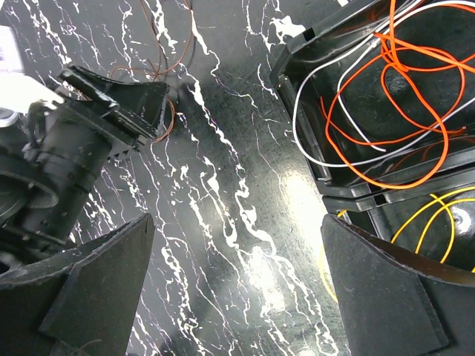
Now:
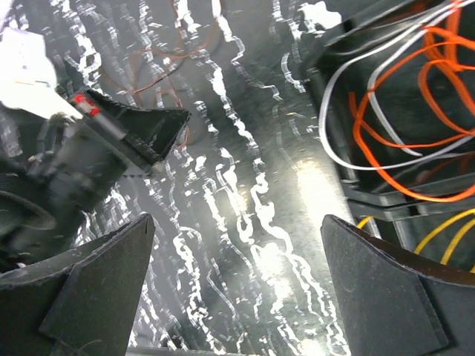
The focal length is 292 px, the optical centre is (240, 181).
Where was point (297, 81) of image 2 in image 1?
[270, 90]
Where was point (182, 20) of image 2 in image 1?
[161, 37]
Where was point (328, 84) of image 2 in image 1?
[299, 90]
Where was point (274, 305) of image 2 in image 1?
[263, 308]
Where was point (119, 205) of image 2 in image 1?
[106, 219]
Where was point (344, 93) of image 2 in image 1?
[315, 99]
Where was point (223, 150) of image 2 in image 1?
[205, 158]
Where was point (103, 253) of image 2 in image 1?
on the gripper
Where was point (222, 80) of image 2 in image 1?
[200, 92]
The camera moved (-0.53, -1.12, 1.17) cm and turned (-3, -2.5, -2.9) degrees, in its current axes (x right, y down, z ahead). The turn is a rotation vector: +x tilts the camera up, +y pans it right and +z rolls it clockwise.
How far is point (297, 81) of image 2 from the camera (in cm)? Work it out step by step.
Match in image 1: (270, 90)
Lens distortion: small
With the camera's turn undone = (270, 90) rotated by (3, 2.5, 2.9) degrees = (289, 74)
Shift in x = 289 - 297 = -8 px, too small to triangulate
Depth: about 27.9 cm
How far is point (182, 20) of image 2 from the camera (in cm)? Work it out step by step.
Match in image 1: (161, 37)
Lens distortion: small
With the camera's turn undone = (161, 37) rotated by (3, 2.5, 2.9) degrees = (180, 15)
Shift in y = 15 - 20 = -5 px, too small to triangulate
Depth: about 33.3 cm
